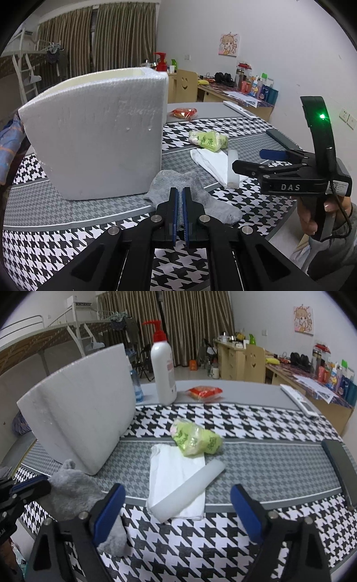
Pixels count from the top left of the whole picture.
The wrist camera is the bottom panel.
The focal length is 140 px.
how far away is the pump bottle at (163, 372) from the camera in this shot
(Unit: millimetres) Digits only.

279

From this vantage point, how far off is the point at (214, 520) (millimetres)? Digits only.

134

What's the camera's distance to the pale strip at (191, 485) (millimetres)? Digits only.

157

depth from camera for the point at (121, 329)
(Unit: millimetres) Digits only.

2127

